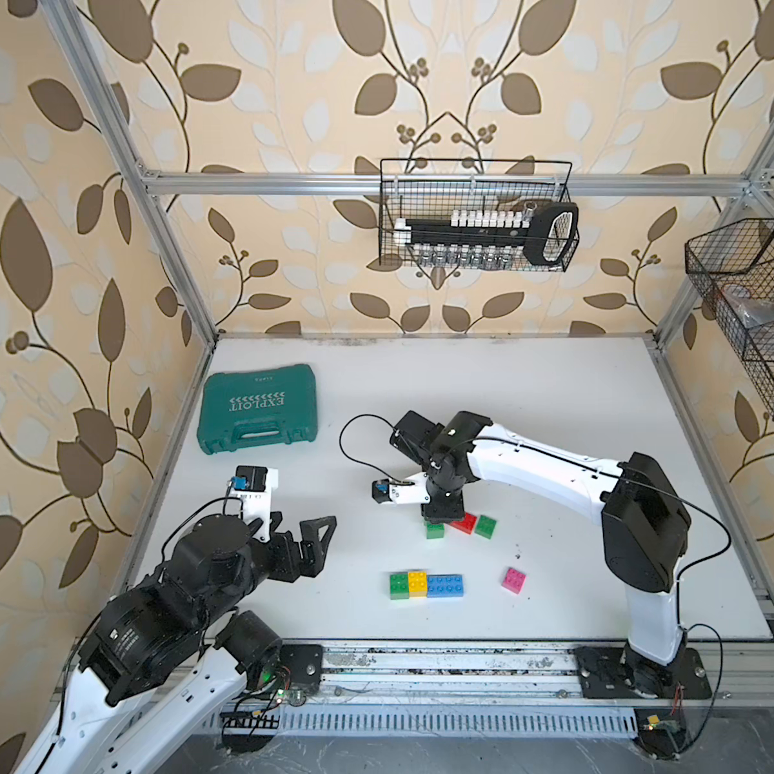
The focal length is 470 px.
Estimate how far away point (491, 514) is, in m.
0.922
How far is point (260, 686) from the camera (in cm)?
67.3
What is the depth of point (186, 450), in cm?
102.8
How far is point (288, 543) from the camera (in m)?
0.572
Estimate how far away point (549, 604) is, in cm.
83.4
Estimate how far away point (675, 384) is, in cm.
118.7
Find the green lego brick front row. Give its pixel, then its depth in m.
(398, 583), 0.814 m
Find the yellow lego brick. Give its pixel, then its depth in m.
(418, 580), 0.816 m
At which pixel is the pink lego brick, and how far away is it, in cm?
(513, 580), 83.0 cm
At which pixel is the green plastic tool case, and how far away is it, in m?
(278, 406), 1.032 m
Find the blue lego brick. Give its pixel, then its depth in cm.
(436, 585), 83.0 cm
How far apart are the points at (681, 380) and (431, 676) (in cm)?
91.9
